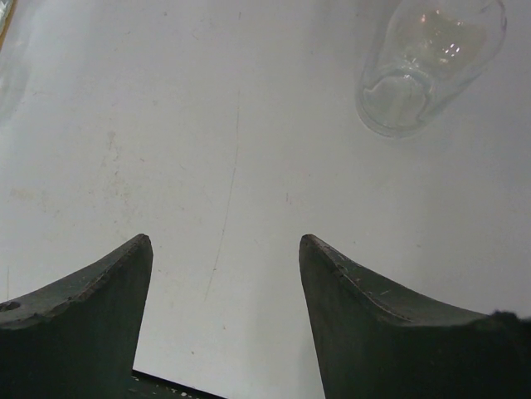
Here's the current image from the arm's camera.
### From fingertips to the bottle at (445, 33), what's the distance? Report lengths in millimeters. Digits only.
269

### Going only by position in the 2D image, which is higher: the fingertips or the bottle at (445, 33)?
the bottle at (445, 33)

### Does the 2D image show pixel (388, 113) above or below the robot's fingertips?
above

